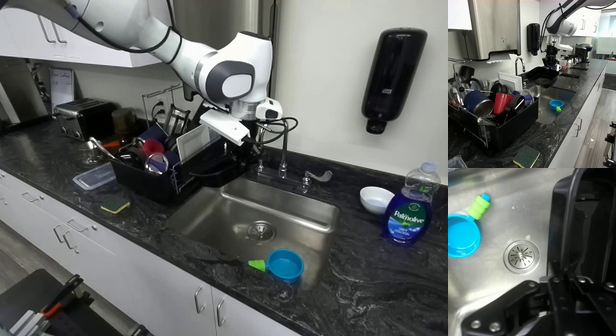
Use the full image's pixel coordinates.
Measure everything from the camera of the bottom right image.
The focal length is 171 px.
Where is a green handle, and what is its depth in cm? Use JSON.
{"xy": [478, 207], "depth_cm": 41.9}
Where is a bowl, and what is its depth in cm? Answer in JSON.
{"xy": [457, 236], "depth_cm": 48.1}
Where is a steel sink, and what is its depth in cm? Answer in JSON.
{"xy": [492, 265], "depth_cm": 54.5}
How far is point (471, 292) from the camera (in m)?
0.565
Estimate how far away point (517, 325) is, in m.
0.106
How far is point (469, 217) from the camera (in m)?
0.431
